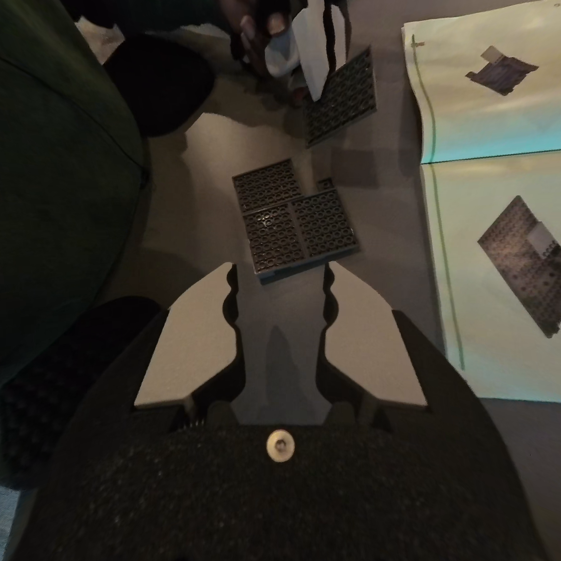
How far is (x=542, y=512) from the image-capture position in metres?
0.148

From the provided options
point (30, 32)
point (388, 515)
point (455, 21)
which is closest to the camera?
point (388, 515)

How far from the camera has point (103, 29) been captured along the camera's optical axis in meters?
0.388

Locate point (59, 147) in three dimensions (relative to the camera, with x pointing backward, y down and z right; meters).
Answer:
(-0.205, -0.115, -0.191)

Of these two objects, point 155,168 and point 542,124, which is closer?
point 542,124

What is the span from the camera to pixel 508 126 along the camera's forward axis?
19.9 centimetres

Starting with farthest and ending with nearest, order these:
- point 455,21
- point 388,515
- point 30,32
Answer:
point 455,21
point 30,32
point 388,515

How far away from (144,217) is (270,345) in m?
0.207

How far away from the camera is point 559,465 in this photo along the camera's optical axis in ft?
0.499

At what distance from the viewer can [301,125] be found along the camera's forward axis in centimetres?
26.4

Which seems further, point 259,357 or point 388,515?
point 259,357

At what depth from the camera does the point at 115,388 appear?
65 millimetres

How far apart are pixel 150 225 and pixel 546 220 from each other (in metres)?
0.368

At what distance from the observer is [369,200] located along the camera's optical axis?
0.738 feet

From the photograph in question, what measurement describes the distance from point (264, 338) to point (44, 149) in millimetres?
242

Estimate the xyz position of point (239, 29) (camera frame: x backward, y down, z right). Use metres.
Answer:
(-0.247, -0.263, -0.042)

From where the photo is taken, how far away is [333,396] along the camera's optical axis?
0.240 ft

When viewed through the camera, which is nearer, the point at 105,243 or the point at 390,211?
the point at 390,211

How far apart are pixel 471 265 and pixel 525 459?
0.441ft

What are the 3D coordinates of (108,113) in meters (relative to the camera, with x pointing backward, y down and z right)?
(-0.248, -0.175, -0.180)

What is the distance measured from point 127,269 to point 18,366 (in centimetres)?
12.5

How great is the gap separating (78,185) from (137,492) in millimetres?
269

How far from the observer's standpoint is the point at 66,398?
0.686ft
